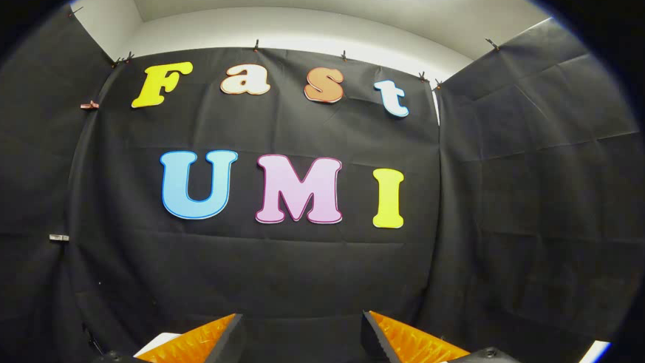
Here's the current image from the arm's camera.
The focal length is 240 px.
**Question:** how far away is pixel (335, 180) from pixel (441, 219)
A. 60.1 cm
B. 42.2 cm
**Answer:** A

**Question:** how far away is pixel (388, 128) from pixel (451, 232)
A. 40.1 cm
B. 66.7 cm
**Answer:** B

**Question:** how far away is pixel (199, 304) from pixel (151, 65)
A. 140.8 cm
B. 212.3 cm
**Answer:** A

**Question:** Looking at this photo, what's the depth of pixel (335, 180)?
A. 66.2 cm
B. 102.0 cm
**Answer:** B

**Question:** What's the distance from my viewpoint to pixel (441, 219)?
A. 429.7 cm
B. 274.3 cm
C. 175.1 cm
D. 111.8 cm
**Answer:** D

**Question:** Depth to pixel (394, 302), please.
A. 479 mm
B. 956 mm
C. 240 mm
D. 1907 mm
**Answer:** B

